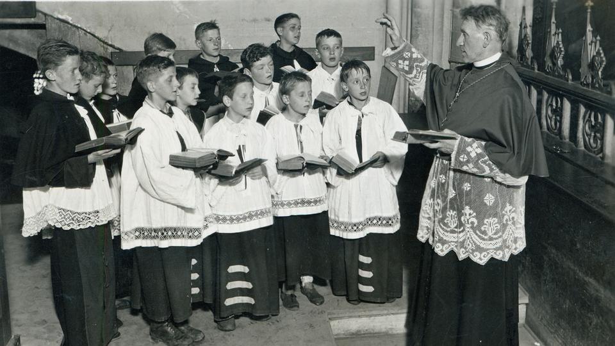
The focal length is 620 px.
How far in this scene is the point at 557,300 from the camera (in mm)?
4848

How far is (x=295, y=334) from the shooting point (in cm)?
481

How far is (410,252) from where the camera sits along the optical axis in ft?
20.5

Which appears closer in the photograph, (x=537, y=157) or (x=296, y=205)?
(x=537, y=157)

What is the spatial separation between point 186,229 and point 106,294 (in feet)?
2.61

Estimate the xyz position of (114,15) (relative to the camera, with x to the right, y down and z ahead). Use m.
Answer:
(-2.63, -2.15, 8.41)

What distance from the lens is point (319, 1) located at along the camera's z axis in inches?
346

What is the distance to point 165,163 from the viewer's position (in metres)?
4.29

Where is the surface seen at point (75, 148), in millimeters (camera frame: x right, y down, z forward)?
(-1510, -161, 4016)

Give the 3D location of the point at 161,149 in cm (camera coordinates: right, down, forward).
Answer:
(-101, -16, 429)

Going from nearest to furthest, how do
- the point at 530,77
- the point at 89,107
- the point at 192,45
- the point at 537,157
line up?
the point at 537,157, the point at 89,107, the point at 530,77, the point at 192,45

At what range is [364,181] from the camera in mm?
5066

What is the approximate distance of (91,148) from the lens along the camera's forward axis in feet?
13.1

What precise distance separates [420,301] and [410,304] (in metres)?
0.90

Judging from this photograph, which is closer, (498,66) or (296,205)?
(498,66)

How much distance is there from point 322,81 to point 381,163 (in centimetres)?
153

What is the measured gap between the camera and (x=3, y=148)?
9.19 m

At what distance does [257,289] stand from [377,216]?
115 centimetres

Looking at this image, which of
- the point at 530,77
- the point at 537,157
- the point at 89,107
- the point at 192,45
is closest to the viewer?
the point at 537,157

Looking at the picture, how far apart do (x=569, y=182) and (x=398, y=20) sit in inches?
147

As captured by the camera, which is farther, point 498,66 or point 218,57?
point 218,57

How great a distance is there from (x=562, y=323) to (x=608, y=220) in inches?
43.2

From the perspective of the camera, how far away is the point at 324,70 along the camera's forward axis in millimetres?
6266
